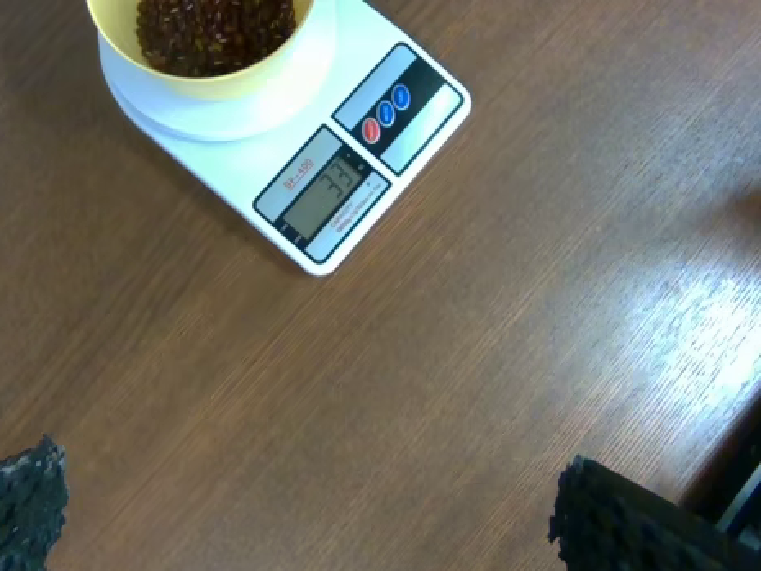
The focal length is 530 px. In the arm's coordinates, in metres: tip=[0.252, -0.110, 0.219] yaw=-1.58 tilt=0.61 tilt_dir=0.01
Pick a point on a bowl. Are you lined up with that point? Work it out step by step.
Bowl: pixel (233, 84)
Where the gripper would land if lowered straight down: (323, 409)
Gap right in the image ≈ -0.047 m
Gap up in the image ≈ 0.168 m
Image right, in the arm's axes = (cos(yaw), sin(yaw)) = (cos(-1.58), sin(-1.58)) = (-0.009, -1.000)
Image up, in the arm's axes = (-sin(yaw), cos(yaw)) = (1.000, -0.009)
Move = gap right × image right + gap up × image up = -0.047 × (-0.009, -1.000) + 0.168 × (1.000, -0.009) = (0.168, 0.045) m
New position = tip + move = (0.252, -0.110) + (0.168, 0.045) = (0.420, -0.065) m
Distance to move = √(0.168² + 0.045²) = 0.174 m
Lined up (within 0.02 m)? 0.174 ≥ 0.02, so no
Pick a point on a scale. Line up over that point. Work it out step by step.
Scale: pixel (310, 152)
Where the gripper would land if lowered straight down: (323, 409)
Gap right in the image ≈ -0.008 m
Gap up in the image ≈ 0.152 m
Image right, in the arm's axes = (cos(yaw), sin(yaw)) = (cos(-1.58), sin(-1.58)) = (-0.009, -1.000)
Image up, in the arm's axes = (-sin(yaw), cos(yaw)) = (1.000, -0.009)
Move = gap right × image right + gap up × image up = -0.008 × (-0.009, -1.000) + 0.152 × (1.000, -0.009) = (0.152, 0.007) m
New position = tip + move = (0.252, -0.110) + (0.152, 0.007) = (0.404, -0.103) m
Distance to move = √(0.152² + 0.007²) = 0.152 m
Lined up already (within 0.02 m)? 0.152 ≥ 0.02, so no
